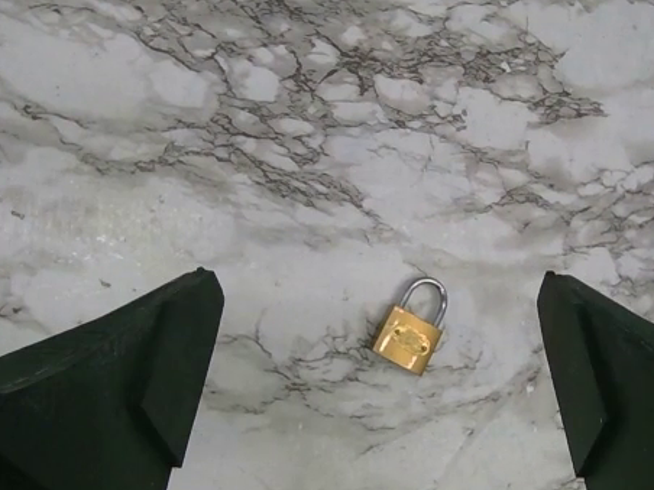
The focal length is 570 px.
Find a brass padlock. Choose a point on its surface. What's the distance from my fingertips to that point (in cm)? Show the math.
Where the fingertips would meet: at (378, 287), depth: about 14.9 cm
Brass padlock: at (407, 341), depth: about 34.2 cm
Forward = object depth - fingertip depth = 34.2 - 14.9 = 19.3 cm
Right of the fingertips: about 0.9 cm
Down from the fingertips: about 5.8 cm
Distance = sqrt(forward^2 + right^2 + down^2) = sqrt(19.3^2 + 0.9^2 + 5.8^2) = 20.2 cm
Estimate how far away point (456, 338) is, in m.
0.367
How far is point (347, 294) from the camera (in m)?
0.344
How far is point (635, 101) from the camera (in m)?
0.443
